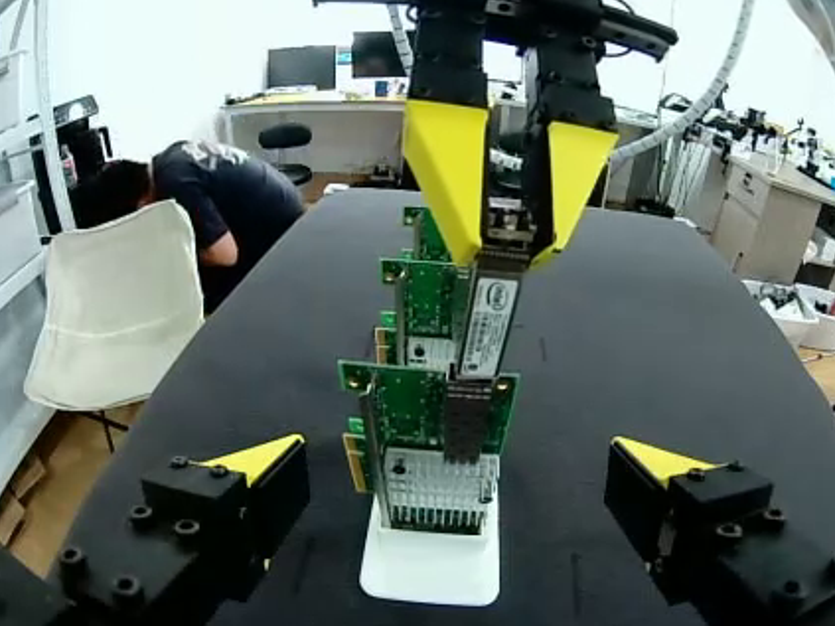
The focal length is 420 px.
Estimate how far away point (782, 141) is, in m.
2.11
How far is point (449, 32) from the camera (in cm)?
12.5
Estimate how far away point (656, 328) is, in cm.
42.6
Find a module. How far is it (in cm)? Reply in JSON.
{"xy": [425, 441], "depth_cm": 16.6}
